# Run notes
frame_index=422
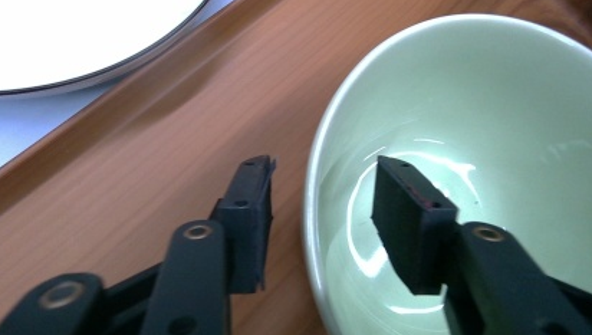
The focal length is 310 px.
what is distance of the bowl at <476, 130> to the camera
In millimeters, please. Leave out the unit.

133

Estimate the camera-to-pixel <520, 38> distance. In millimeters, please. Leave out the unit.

99

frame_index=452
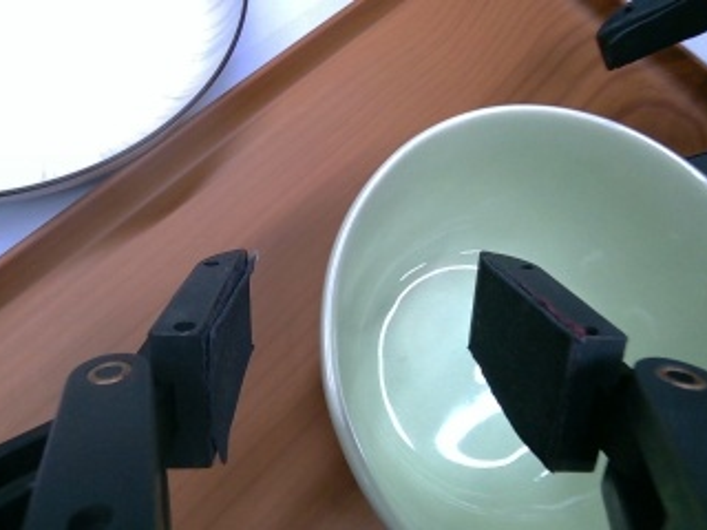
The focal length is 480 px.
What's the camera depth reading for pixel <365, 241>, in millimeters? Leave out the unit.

130

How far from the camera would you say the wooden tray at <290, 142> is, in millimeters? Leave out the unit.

183

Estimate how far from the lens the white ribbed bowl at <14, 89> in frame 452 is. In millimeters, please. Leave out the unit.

160

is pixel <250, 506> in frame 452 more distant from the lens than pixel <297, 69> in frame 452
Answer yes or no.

No

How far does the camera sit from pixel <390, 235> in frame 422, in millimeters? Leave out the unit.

91

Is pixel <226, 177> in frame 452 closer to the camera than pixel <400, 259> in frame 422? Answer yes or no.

No

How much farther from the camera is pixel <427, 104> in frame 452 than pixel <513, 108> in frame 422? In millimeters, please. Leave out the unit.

85

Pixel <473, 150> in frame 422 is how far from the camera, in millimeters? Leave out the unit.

139

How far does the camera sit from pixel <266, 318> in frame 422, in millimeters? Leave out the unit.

123

